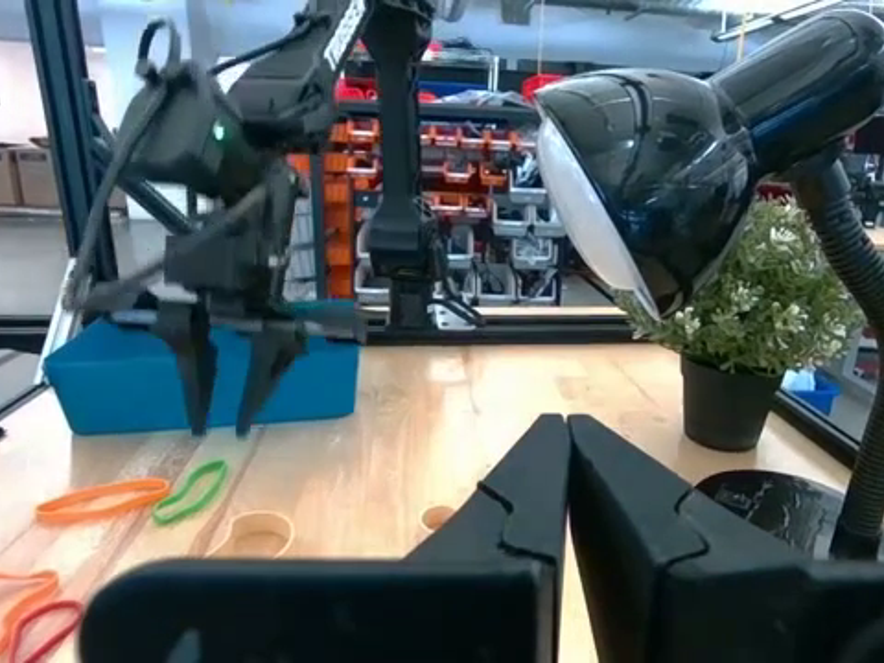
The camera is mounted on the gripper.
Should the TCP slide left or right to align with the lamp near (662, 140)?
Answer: right
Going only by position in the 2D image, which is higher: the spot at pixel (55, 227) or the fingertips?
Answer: the spot at pixel (55, 227)
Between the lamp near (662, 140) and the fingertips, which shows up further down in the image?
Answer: the fingertips
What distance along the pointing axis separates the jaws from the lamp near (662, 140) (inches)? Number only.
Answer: 7.1
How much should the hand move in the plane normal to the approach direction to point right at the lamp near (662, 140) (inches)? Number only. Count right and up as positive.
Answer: 2.3, 1.7
